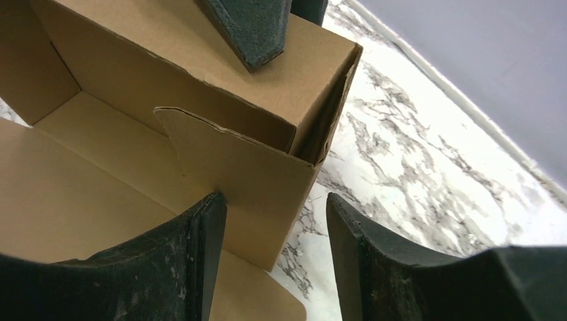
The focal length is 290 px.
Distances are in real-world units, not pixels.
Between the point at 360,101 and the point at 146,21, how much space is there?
311 mm

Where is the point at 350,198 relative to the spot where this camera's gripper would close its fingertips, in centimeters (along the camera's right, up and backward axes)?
(7.2, -1.8, -14.8)

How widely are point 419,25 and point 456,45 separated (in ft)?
0.227

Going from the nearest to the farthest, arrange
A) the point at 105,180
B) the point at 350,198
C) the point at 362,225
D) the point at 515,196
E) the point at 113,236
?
the point at 362,225 → the point at 113,236 → the point at 105,180 → the point at 350,198 → the point at 515,196

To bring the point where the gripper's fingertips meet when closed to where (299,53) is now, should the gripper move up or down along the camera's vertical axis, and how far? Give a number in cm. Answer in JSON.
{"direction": "up", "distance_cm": 5.8}

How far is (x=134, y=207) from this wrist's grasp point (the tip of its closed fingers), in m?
0.159

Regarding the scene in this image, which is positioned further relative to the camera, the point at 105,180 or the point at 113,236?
the point at 105,180

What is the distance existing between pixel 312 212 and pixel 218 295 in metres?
0.111

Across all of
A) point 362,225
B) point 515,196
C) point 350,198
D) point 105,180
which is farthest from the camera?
point 515,196

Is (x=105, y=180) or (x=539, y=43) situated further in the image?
(x=539, y=43)

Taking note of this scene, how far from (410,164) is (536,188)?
0.537 feet

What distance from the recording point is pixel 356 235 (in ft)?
0.287

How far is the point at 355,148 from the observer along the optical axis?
0.333m

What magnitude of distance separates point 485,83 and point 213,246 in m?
0.449

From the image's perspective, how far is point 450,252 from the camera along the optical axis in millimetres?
282

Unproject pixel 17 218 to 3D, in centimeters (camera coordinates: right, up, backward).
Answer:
(-21.1, -4.4, -22.5)

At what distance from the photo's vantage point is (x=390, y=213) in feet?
0.966

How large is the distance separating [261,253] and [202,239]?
10.3 cm

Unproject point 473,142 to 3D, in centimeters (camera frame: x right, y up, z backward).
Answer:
(24.3, 2.5, -37.3)

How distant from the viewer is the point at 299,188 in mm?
104

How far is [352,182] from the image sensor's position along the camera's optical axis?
0.307 m

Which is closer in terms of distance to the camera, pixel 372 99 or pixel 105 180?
pixel 105 180

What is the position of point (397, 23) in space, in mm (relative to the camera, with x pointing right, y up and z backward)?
(190, 235, -489)

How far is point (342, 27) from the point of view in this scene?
46.6cm

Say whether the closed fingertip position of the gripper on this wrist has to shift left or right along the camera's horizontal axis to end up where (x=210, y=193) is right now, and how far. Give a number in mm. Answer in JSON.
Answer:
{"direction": "left", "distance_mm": 32}

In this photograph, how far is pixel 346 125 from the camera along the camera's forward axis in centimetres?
35.0

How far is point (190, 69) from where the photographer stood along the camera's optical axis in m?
0.093
